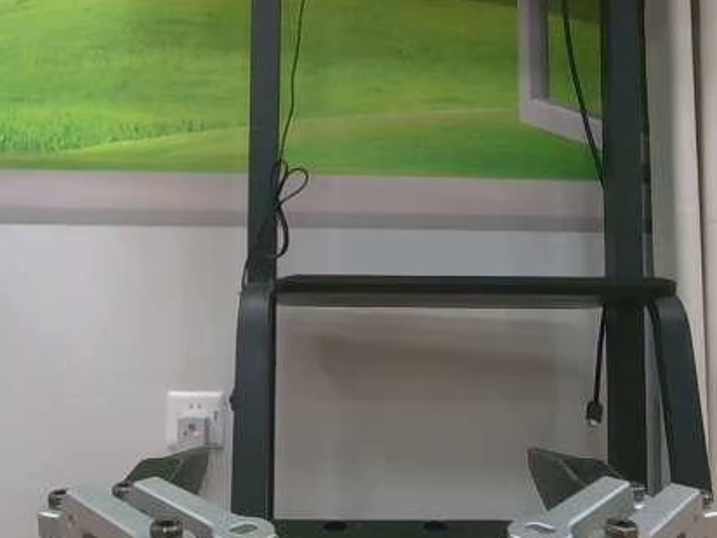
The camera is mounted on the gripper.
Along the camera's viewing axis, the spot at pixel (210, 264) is 105 centimetres out.
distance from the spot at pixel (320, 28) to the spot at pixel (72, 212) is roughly 49 centimetres
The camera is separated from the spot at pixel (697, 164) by 101 centimetres.
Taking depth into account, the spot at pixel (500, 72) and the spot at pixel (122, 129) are 62 centimetres apart.
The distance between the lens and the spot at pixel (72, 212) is 104 centimetres.
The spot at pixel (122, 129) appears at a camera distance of 106 centimetres.
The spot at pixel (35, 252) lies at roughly 102 centimetres from the camera.
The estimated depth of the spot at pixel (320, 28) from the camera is 111 centimetres.
